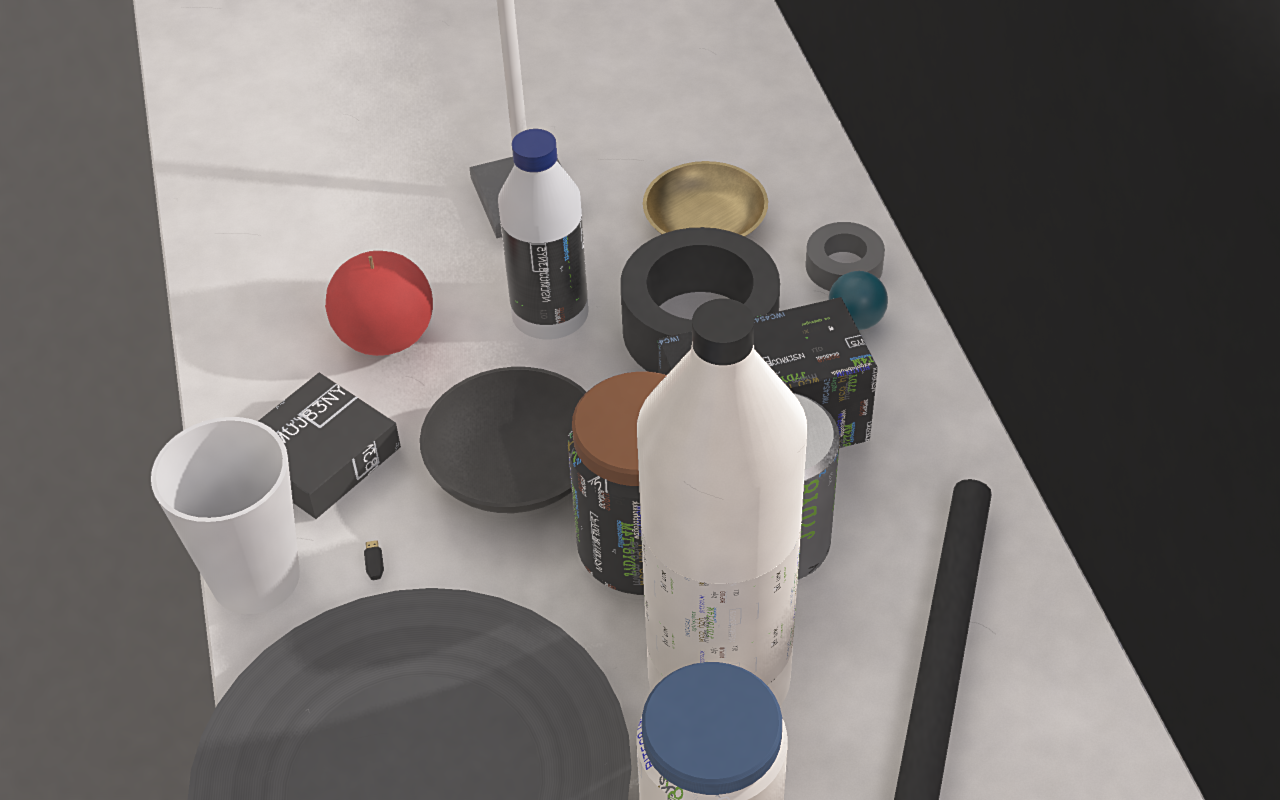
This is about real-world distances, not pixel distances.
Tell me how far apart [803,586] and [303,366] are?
0.402 meters

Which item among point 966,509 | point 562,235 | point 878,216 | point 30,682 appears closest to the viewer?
point 966,509

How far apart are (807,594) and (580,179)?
0.433 meters

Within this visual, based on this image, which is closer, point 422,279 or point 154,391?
point 422,279

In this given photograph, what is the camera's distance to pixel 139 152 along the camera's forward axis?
98.28 inches

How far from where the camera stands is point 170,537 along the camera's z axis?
6.661ft

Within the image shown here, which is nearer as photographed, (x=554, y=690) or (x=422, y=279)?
(x=554, y=690)

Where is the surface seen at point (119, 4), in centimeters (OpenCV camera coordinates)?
(-82.0, -62.3, 273.8)

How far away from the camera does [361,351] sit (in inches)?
48.63

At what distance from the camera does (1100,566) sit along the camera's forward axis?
5.803 ft

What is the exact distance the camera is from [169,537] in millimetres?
2030

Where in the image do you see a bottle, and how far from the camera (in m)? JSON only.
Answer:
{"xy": [721, 505], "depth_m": 0.877}

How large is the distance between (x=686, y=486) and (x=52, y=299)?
1647 millimetres

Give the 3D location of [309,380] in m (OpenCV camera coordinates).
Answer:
(-0.230, -0.014, 1.208)

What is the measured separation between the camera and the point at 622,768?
1007 mm

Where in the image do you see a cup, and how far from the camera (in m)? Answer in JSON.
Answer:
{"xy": [225, 484], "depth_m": 1.105}

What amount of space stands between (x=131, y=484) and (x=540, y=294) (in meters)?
1.026

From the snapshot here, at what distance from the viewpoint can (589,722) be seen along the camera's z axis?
1033 mm

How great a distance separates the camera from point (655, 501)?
0.902 metres
